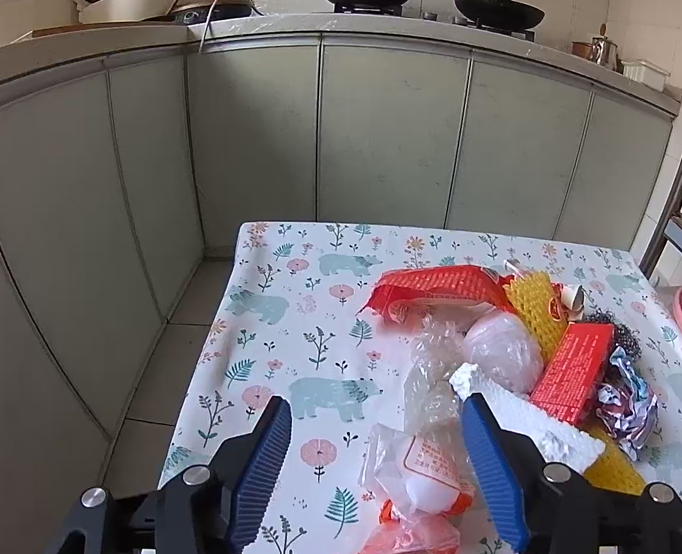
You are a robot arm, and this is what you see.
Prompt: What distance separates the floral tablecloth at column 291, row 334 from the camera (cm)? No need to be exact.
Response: 30 centimeters

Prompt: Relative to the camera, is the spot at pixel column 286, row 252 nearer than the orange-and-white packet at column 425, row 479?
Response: no

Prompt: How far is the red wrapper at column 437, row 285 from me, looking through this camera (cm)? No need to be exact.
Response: 26 centimeters

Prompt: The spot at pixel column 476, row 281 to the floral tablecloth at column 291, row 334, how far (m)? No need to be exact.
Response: 0.15 meters

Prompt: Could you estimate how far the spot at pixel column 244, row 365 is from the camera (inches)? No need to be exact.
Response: 11 inches

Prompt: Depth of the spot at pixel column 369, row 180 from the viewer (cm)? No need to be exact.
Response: 104 centimeters

